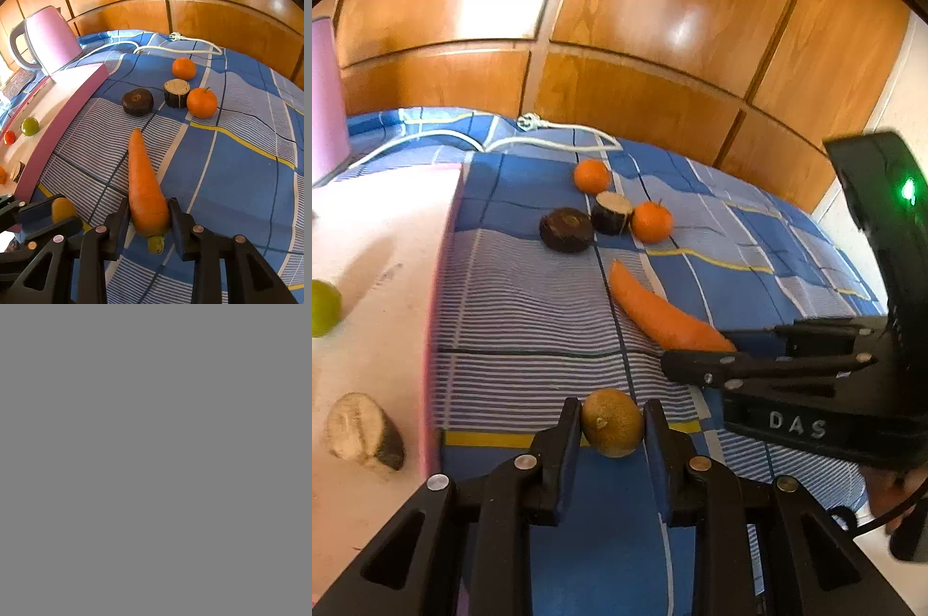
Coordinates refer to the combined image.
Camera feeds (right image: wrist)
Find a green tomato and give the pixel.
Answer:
(316, 308)

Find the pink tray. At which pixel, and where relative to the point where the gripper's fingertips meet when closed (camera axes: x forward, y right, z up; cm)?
(377, 247), offset (2.6, -17.0, 9.3)

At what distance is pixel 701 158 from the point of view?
51.1cm

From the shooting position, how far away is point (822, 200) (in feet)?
2.069

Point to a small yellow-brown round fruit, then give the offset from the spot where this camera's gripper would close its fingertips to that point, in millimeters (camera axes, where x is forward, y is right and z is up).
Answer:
(612,422), offset (-25, 2, 2)

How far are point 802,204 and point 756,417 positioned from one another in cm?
78.2

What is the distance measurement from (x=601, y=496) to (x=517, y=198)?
9.61 inches

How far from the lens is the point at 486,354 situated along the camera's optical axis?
0.446 ft

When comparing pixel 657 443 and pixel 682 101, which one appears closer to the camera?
pixel 657 443

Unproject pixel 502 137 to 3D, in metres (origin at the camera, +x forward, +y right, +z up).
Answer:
(0.327, -0.157, 0.239)

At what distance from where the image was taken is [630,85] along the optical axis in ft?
1.238

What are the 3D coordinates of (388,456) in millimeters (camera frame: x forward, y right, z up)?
(72, -87, -54)

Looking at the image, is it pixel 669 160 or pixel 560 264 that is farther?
pixel 669 160

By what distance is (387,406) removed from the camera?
0.096 meters

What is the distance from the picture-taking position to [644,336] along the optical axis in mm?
176

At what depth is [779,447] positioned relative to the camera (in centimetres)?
14.5

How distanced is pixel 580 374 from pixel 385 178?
0.239m

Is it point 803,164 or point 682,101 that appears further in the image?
point 803,164

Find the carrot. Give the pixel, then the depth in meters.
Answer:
(661,312), 0.169 meters

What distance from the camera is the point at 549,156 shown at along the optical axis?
305 millimetres

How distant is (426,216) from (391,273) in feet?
0.217
